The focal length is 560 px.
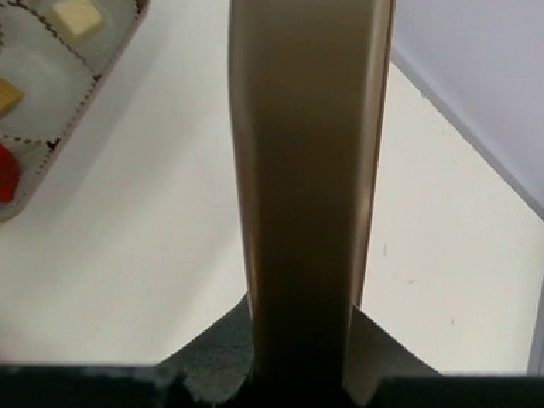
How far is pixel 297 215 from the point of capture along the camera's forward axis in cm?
5.6

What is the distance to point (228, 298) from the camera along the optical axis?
40.3cm

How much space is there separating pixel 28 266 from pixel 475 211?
1.504 ft

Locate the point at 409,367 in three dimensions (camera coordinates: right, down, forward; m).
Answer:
(0.020, 0.023, 0.078)

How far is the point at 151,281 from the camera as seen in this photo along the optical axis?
1.224ft

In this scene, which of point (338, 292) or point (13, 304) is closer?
point (338, 292)

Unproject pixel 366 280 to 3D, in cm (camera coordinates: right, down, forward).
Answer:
(8.4, 6.8, 48.7)

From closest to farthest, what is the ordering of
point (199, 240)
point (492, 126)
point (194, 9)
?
point (199, 240) → point (194, 9) → point (492, 126)

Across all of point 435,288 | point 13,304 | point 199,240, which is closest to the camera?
point 13,304

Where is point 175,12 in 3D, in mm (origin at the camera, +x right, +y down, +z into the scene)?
(-72, -145, 421)

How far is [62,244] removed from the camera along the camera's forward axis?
345mm

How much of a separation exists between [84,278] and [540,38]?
0.454m

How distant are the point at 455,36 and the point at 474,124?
0.435 feet

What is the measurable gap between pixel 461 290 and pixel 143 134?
1.192 ft

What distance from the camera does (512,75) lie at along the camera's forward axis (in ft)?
1.839

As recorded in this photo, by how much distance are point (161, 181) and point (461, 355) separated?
0.353 meters

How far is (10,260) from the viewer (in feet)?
1.072

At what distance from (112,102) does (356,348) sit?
0.330 m

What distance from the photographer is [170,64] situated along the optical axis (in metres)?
0.411

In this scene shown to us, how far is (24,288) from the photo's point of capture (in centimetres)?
32.8

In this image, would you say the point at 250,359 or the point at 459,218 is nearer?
the point at 250,359

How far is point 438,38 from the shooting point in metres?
0.559

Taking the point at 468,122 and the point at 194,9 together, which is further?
the point at 468,122
